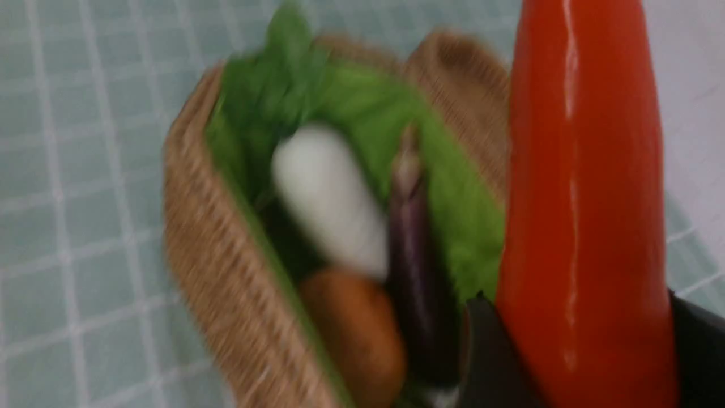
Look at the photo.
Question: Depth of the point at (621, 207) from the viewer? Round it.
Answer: roughly 9 cm

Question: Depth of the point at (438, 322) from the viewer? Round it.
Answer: roughly 32 cm

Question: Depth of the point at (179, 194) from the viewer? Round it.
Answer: roughly 28 cm

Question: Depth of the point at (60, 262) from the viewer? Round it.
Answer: roughly 36 cm

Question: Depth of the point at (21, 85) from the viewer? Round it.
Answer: roughly 43 cm

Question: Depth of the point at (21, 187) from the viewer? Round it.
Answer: roughly 38 cm

